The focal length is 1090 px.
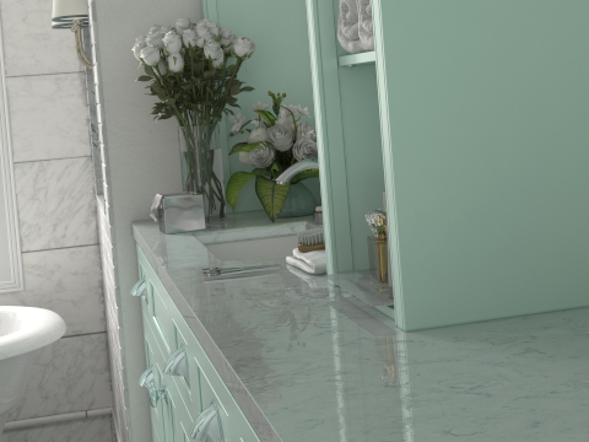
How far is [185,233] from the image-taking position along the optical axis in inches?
126

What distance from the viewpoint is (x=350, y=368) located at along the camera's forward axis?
1547 millimetres

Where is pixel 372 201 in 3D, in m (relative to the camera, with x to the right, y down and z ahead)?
(0.16, -0.04, 2.17)

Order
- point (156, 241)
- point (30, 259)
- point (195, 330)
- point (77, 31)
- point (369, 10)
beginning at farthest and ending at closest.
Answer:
point (30, 259), point (77, 31), point (156, 241), point (195, 330), point (369, 10)

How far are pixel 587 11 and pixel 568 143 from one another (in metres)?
0.22

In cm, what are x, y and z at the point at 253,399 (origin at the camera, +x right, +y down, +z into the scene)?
(-5, 23, 144)

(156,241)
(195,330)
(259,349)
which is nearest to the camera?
(259,349)

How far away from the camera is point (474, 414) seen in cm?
130

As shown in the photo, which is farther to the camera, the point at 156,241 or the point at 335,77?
the point at 156,241

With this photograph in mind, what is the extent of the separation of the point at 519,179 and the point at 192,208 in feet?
5.32

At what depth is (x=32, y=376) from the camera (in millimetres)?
4803

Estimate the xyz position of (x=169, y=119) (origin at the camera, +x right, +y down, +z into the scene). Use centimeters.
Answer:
(-41, -34, 361)

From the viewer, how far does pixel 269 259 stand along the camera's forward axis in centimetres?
259

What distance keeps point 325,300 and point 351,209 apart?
0.21 meters

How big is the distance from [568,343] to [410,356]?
0.23 meters

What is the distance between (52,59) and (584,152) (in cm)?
333

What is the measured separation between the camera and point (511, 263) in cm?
177

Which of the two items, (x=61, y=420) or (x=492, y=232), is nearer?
(x=492, y=232)

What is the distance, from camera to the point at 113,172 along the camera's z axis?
359 centimetres

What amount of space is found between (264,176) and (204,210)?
24 cm

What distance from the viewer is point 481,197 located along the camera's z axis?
5.72 feet

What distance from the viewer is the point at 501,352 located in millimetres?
1561

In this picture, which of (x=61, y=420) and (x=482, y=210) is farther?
(x=61, y=420)
